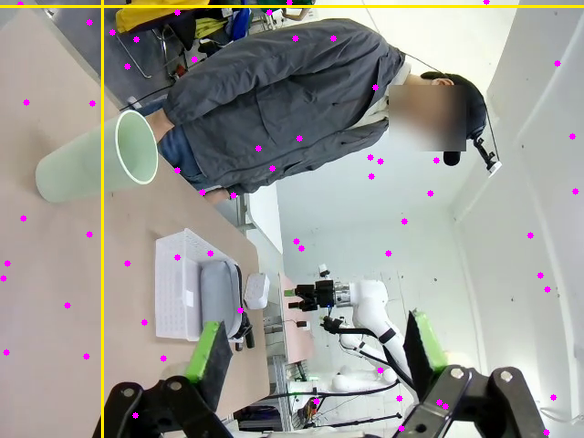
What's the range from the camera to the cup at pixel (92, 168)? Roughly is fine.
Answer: roughly 0.3m
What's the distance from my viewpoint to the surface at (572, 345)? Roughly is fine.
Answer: roughly 1.6m
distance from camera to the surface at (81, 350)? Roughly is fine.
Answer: roughly 0.4m
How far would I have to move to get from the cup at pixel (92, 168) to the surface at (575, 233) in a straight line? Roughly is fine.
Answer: roughly 2.4m
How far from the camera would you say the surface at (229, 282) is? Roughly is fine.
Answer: roughly 0.8m
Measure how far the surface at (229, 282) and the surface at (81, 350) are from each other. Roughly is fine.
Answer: roughly 0.4m
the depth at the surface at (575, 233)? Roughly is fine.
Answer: roughly 1.6m
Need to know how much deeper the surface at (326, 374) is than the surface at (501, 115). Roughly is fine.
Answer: roughly 0.8m
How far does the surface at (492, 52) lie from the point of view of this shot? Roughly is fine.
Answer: roughly 2.2m
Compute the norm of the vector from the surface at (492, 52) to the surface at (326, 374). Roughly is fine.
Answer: roughly 3.5m
